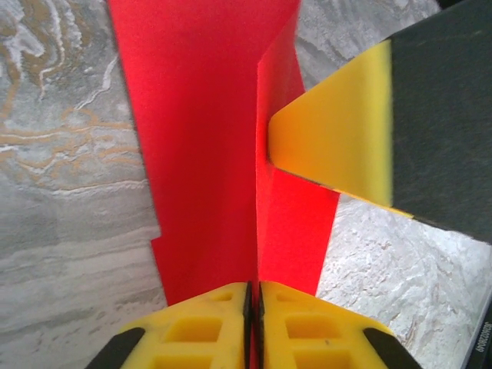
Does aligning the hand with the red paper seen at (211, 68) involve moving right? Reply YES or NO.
NO.

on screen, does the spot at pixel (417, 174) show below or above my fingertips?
Above.

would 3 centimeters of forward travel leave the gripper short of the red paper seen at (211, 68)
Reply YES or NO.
YES.

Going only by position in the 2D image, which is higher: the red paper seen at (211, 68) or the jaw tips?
The red paper seen at (211, 68).

